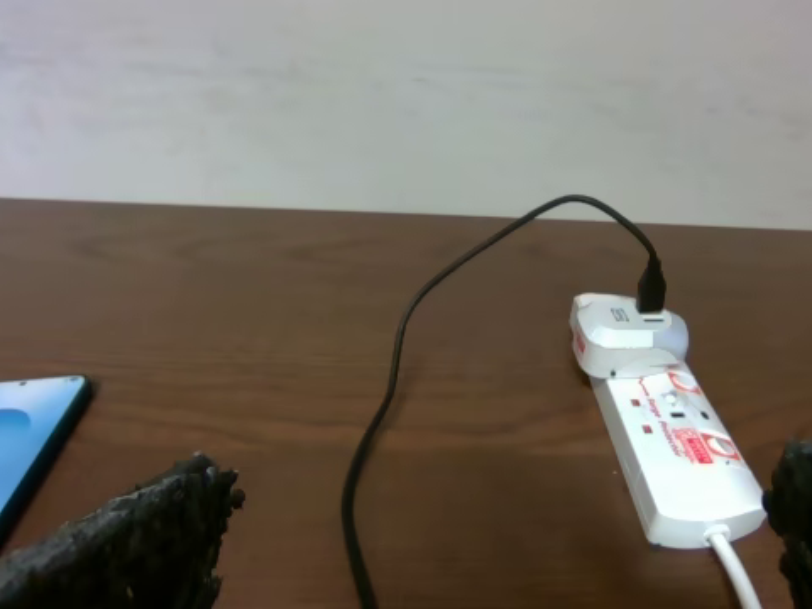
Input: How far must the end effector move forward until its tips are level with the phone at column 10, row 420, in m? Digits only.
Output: 0.180
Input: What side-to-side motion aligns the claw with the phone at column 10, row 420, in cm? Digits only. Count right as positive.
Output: -27.0
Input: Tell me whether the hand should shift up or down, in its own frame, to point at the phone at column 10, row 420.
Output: down
